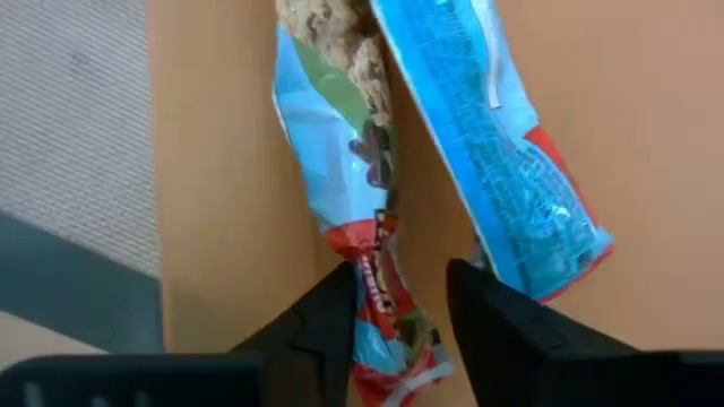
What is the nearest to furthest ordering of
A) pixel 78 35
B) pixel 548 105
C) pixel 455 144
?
pixel 455 144 < pixel 78 35 < pixel 548 105

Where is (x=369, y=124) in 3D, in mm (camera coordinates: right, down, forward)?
(1, -20, 87)

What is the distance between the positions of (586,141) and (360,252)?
0.371 feet

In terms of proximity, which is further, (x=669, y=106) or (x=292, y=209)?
(x=669, y=106)

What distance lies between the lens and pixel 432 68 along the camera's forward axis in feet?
0.291

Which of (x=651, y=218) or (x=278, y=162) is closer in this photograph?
(x=278, y=162)

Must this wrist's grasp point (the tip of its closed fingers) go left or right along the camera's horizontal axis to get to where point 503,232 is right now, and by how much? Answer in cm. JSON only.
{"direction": "right", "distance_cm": 2.5}

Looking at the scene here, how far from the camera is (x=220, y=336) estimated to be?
4.68 inches

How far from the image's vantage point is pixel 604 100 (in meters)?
0.146

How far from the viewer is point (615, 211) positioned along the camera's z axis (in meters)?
0.146

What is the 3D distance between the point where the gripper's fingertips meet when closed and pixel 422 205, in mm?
32

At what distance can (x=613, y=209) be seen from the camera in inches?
5.76

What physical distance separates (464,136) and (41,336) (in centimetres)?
13.6

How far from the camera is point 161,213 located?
116mm

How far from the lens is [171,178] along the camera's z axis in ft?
0.385

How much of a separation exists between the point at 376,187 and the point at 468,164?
25mm

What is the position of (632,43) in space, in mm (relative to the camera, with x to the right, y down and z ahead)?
(111, -68, 150)

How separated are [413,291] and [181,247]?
0.262 feet

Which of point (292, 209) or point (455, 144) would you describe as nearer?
point (455, 144)

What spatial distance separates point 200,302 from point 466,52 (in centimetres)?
10.8

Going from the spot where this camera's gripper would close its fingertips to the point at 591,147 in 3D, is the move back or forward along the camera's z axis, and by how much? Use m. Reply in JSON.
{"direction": "forward", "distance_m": 0.035}

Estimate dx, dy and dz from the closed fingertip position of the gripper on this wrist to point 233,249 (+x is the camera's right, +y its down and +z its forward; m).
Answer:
(-0.053, -0.005, 0.010)

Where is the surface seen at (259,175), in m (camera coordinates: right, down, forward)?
(-0.035, -0.011, 0.122)

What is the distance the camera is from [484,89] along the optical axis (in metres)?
0.091

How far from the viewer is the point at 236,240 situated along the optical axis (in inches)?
4.73

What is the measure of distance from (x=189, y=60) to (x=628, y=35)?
0.170 m

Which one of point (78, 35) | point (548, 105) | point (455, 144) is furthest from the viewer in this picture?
point (548, 105)
